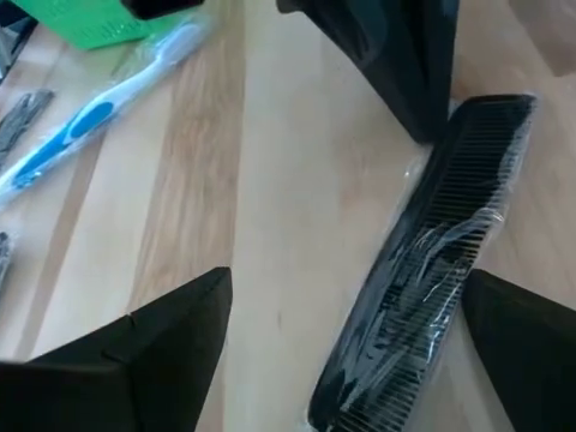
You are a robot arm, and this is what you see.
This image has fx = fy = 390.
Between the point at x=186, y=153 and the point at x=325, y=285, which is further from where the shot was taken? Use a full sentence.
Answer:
Comparing how far the point at x=325, y=285 and the point at x=186, y=153 are from the camera, the farther is the point at x=186, y=153.
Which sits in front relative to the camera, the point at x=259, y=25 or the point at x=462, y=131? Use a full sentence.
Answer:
Checking the point at x=259, y=25 against the point at x=462, y=131, the one with less depth is the point at x=462, y=131.
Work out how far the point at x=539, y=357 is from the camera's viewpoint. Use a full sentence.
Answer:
From the lens, the point at x=539, y=357 is about 7.2 cm away.
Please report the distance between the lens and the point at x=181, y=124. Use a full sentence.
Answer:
In this image, the depth of the point at x=181, y=124 is roughly 21.2 cm.
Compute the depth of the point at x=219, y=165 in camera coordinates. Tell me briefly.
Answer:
The depth of the point at x=219, y=165 is 18.3 cm.
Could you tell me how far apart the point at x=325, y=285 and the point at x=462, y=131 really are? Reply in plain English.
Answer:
Straight-line distance, the point at x=325, y=285 to the point at x=462, y=131: 7.3 cm.
